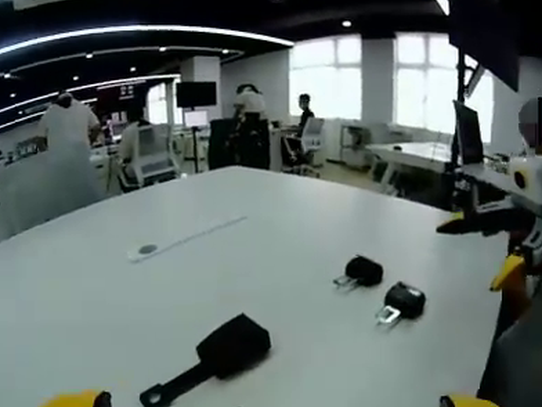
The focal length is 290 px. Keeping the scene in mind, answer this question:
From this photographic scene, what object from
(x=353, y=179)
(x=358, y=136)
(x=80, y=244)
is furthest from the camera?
(x=358, y=136)

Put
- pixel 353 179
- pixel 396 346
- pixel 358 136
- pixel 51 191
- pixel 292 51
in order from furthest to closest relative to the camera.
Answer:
1. pixel 292 51
2. pixel 358 136
3. pixel 353 179
4. pixel 51 191
5. pixel 396 346

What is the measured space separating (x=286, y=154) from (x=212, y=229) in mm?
3651

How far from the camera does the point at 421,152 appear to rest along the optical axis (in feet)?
6.890

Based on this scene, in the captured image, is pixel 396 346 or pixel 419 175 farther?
pixel 419 175

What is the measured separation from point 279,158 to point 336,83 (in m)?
1.988

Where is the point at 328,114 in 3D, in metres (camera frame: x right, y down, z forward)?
(1.026, -1.650, 5.112)

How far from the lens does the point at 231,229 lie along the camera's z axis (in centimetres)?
65.2

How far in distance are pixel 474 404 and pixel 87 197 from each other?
1.375 metres

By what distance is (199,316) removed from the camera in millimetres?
363

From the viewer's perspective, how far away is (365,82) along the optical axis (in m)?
4.524

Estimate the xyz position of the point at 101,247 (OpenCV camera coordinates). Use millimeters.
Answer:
(-391, 86, 591)

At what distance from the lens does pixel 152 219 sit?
2.429ft

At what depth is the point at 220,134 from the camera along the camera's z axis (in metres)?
3.306

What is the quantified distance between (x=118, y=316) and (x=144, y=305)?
0.045 metres

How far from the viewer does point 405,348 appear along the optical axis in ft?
0.942

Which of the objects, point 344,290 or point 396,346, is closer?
point 396,346

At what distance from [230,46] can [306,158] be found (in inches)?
135.64

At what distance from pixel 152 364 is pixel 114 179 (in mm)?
3304

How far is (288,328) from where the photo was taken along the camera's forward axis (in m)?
0.336

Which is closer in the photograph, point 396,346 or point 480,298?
point 396,346

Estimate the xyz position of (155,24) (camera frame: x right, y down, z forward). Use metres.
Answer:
(-1.903, -3.134, 4.030)

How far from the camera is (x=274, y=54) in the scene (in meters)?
5.739
